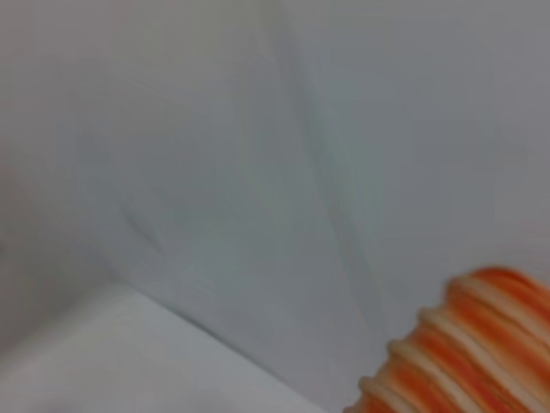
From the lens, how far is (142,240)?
62.3 cm

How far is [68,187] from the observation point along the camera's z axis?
695mm

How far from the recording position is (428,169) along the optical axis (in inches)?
10.68

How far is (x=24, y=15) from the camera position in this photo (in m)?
0.507

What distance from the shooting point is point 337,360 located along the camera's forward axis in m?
0.455

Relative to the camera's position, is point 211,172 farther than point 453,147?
Yes

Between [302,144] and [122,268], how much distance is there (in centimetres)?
48.8

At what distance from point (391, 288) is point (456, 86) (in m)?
0.156

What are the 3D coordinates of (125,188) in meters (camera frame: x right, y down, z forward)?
(-0.171, -0.022, 0.572)

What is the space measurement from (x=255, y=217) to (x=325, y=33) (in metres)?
0.185

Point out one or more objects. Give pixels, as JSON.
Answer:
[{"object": "bread", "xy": [469, 353]}]

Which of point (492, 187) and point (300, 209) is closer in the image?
point (492, 187)

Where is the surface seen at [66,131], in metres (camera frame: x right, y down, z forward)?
(-0.242, -0.087, 0.594)

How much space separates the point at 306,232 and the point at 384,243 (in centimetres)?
7.2

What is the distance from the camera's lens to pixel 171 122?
432mm

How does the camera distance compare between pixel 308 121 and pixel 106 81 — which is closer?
pixel 308 121

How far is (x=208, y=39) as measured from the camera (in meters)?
0.341

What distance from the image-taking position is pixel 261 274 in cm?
46.8
